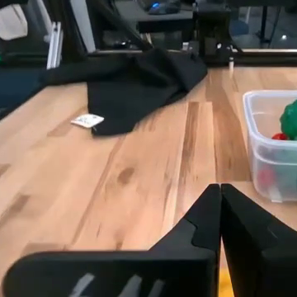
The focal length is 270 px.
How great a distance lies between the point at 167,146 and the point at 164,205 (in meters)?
0.11

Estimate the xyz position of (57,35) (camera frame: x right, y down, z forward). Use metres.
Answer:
(-0.212, -0.267, 0.688)

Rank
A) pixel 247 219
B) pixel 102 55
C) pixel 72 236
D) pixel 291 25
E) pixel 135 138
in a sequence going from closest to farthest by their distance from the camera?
pixel 247 219 → pixel 72 236 → pixel 135 138 → pixel 102 55 → pixel 291 25

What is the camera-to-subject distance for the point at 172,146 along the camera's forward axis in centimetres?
38.1

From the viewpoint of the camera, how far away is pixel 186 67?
1.790 ft

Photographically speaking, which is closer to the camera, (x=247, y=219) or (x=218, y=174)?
(x=247, y=219)

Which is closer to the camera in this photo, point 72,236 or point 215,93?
point 72,236

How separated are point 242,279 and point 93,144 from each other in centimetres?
36.2

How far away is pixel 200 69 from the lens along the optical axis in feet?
1.88

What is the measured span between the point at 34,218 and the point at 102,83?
36.6 centimetres

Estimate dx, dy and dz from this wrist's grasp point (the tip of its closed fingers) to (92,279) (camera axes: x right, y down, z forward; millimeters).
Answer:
(-37, -1, -66)

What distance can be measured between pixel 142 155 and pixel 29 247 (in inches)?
6.44

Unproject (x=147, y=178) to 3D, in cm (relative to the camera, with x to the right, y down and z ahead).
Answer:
(0.0, 3.6, 32.9)

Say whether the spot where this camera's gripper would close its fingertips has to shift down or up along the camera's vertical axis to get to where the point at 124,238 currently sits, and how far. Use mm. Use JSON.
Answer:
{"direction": "down", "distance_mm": 66}

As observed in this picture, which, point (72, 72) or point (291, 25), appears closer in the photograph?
point (72, 72)

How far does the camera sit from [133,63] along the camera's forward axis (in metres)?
0.59

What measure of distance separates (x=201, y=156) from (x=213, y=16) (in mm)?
415

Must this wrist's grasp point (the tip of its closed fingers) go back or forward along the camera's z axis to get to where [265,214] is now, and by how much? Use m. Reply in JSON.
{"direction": "back", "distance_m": 0.033}

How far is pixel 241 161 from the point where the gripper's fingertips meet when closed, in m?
0.25

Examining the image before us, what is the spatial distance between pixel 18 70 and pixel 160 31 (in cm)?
51.7

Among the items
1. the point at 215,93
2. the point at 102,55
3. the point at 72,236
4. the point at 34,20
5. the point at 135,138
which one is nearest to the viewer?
the point at 72,236

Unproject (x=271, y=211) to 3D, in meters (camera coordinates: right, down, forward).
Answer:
(0.126, 0.065, 0.261)

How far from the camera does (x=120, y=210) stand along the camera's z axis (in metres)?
0.29

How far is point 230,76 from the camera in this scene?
606 mm

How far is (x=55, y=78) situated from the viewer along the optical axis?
62.8cm

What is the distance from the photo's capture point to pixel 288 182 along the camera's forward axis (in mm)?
235

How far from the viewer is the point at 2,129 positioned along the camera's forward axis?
18.75 inches
